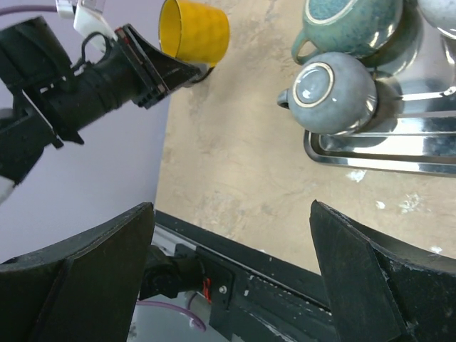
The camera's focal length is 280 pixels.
<question>The handle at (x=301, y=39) doesn't move. Which way, right or left, does the yellow mug need to travel in the image to reach it?</question>
<answer>right</answer>
<question>Would advancing the gripper 0.54 m along its pointing direction leave the fingertips short of the point level with the yellow mug?</question>
<answer>no</answer>
